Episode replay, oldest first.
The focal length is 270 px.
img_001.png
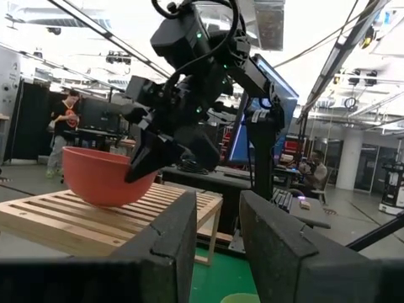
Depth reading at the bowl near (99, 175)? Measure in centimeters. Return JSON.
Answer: {"value_cm": 35}
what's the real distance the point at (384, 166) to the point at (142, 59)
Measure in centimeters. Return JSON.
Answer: {"value_cm": 467}
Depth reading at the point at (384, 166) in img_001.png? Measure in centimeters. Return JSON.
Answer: {"value_cm": 471}
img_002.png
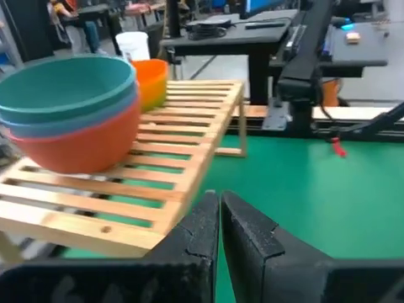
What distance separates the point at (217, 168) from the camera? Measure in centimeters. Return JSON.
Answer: {"value_cm": 58}
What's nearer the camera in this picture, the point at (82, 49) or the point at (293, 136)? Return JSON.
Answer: {"value": "point at (293, 136)"}
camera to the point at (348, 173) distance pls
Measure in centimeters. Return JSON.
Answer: {"value_cm": 52}
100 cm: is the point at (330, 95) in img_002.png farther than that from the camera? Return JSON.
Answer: {"value": true}
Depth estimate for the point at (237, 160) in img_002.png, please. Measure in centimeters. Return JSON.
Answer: {"value_cm": 59}
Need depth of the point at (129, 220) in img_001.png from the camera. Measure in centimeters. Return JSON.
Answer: {"value_cm": 39}
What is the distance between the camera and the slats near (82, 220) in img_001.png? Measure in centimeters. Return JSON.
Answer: {"value_cm": 36}
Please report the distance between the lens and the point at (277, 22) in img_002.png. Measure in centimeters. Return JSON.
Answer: {"value_cm": 109}
